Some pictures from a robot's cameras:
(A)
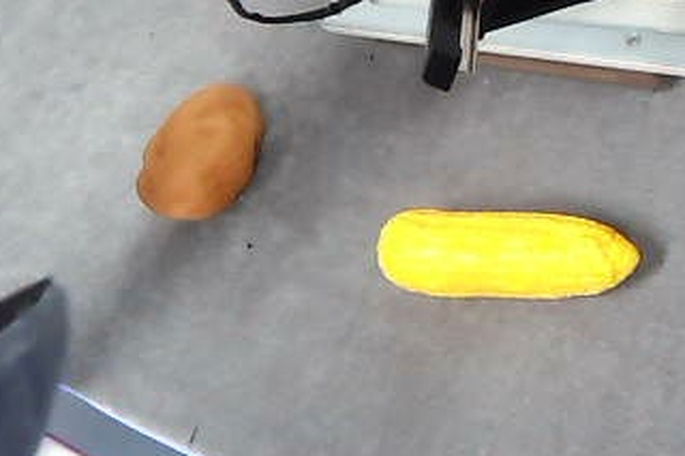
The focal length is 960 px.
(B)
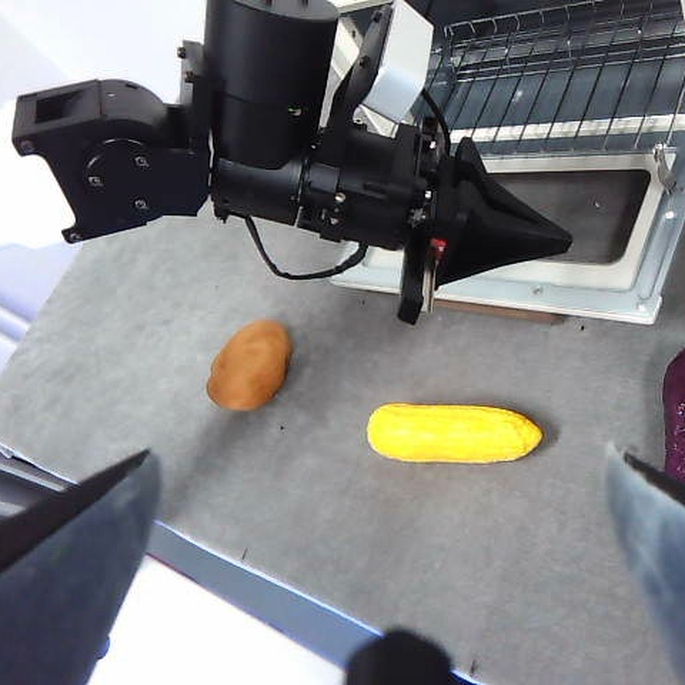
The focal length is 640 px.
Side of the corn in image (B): right.
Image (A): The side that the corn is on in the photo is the right.
